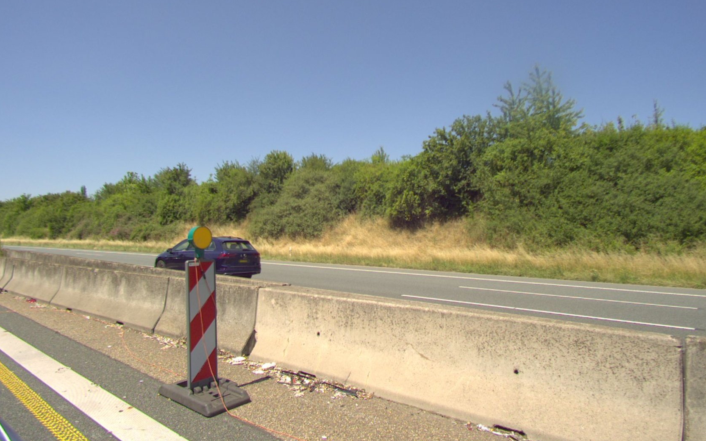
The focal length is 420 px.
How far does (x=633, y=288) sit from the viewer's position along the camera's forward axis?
1516 centimetres

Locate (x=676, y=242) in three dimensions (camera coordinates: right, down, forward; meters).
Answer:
(14.20, 0.96, 19.15)

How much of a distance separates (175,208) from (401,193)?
3434 centimetres

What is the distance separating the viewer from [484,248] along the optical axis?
24.7 meters

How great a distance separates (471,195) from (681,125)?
40.7 feet

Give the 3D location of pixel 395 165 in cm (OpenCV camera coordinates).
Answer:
(326, -422, 3315)

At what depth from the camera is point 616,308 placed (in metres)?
9.82

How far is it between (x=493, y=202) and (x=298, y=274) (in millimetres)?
19269

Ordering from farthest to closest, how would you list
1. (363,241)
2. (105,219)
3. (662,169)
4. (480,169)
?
1. (105,219)
2. (363,241)
3. (480,169)
4. (662,169)

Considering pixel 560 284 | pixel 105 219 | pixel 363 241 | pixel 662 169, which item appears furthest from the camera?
pixel 105 219

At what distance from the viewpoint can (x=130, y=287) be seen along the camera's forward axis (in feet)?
22.0

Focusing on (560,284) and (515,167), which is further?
(515,167)

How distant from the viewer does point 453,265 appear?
22.0 metres

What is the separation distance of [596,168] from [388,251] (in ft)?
40.1

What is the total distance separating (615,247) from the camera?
19764 mm

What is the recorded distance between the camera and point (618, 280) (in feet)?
56.9

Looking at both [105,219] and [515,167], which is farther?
[105,219]

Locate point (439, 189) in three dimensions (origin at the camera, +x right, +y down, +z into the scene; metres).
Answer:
(5.93, -2.05, 29.48)

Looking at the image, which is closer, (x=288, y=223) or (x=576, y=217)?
(x=576, y=217)

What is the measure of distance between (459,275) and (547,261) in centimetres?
407

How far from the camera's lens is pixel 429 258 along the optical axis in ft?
87.4

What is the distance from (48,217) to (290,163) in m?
56.5

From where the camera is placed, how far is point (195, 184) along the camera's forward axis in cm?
5730
